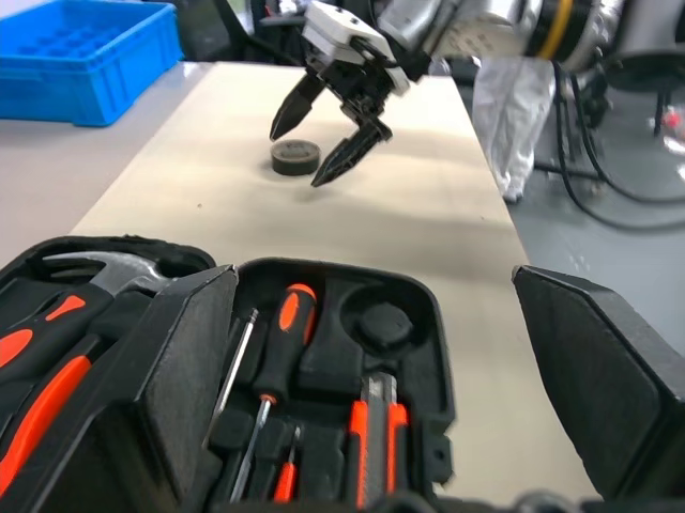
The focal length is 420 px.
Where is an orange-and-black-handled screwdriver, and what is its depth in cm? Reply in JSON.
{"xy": [291, 328], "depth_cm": 25.1}
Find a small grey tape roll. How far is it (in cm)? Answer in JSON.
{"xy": [293, 157], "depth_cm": 44.3}
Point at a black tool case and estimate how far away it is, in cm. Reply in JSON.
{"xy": [120, 449], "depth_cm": 5.9}
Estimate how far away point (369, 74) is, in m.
0.34
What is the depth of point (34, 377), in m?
0.22
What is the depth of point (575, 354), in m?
0.08
